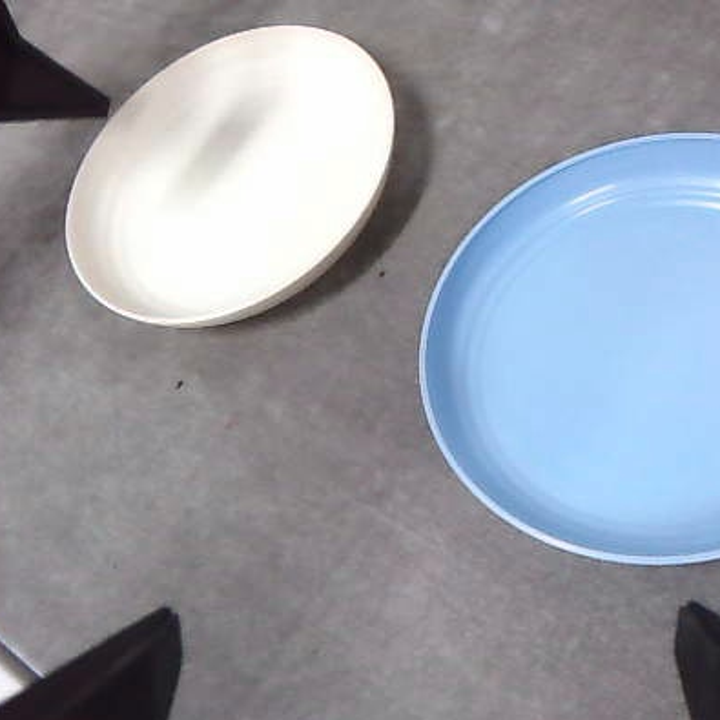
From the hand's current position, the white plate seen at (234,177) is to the left.
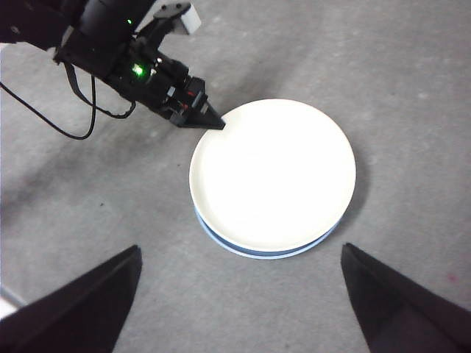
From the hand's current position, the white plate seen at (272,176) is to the right.
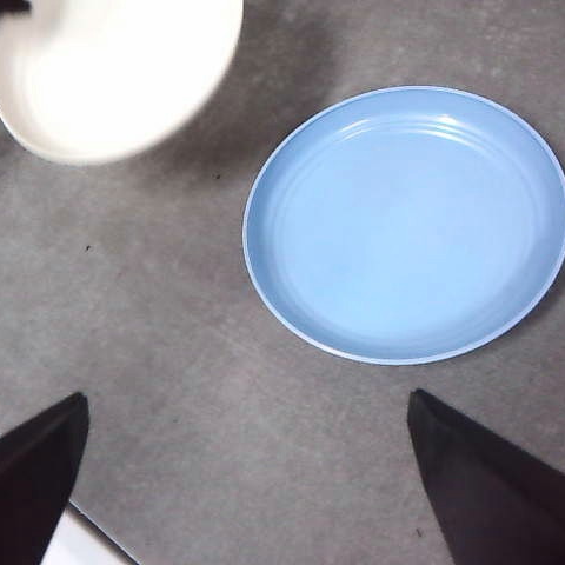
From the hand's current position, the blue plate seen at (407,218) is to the right.
